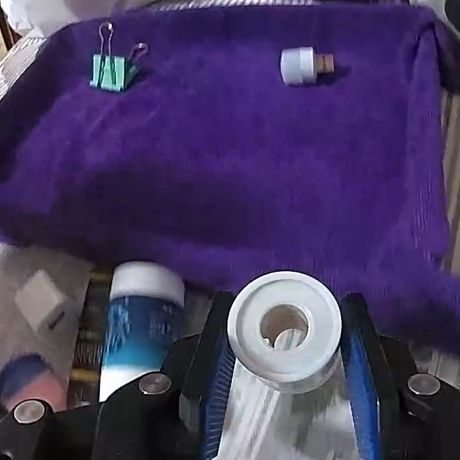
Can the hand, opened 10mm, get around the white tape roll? nope
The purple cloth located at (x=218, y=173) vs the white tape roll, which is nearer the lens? white tape roll
